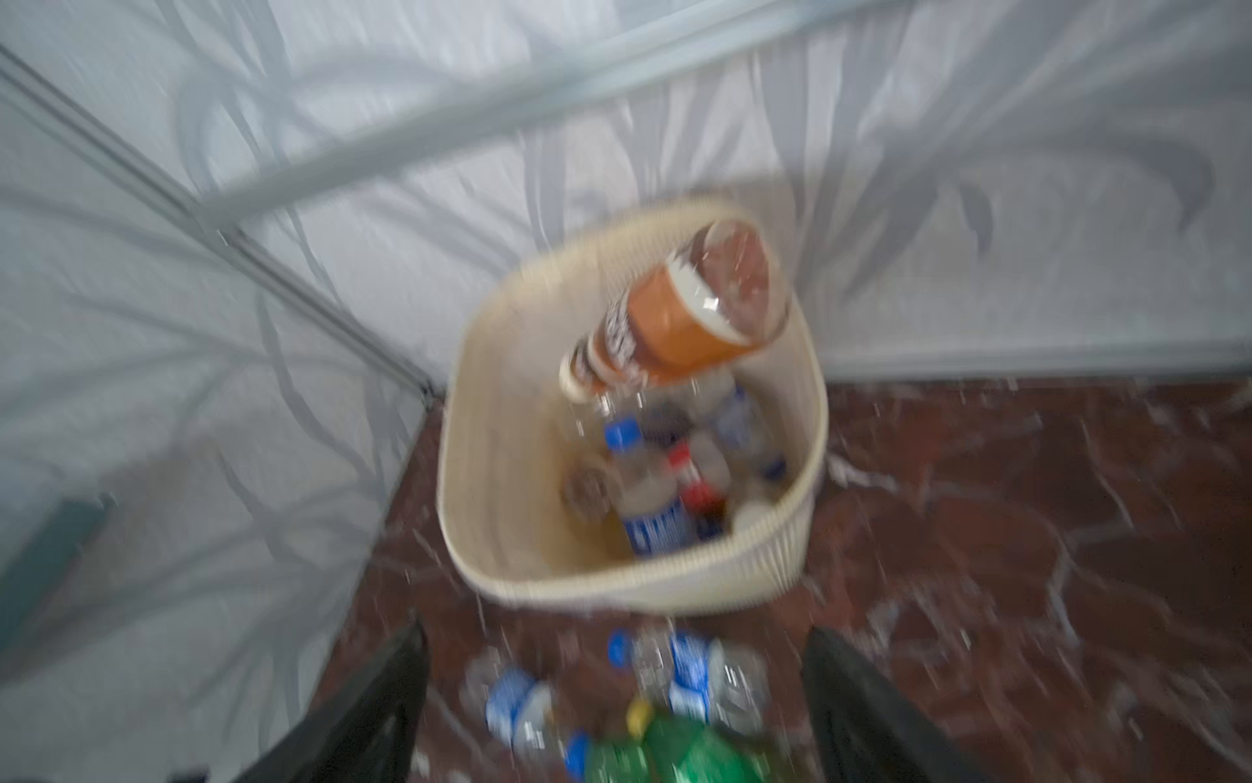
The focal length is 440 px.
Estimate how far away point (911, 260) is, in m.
0.416
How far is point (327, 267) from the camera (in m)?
0.623
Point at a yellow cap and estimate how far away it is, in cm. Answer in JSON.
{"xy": [641, 710], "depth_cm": 41.4}
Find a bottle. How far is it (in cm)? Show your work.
Position in the image: (698, 675)
Edges: (609, 658), (769, 696)
Apparent size = √((769 − 609)² + (696 − 658)²) = 164 px
Physical size ≈ 15.6 cm
Depth = focal length × physical size / apparent size = 440 × 15.6 / 164 = 41.9 cm
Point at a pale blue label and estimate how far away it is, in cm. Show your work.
Position in the image: (662, 531)
Edges: (631, 542), (690, 519)
Apparent size = √((690 − 631)² + (542 − 519)²) = 63 px
Physical size ≈ 5.5 cm
Depth = focal length × physical size / apparent size = 440 × 5.5 / 63 = 38.4 cm
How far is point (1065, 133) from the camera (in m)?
0.307
